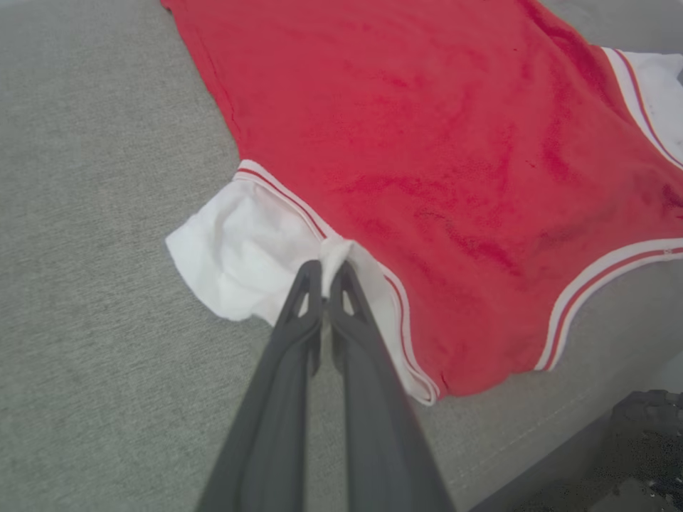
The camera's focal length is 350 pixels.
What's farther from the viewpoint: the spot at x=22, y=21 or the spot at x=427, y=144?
spot at x=22, y=21
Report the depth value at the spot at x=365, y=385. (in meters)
0.065
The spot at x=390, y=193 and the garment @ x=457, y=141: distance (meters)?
0.068
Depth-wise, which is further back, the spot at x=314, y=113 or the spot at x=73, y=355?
spot at x=314, y=113
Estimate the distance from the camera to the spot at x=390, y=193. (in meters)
0.214
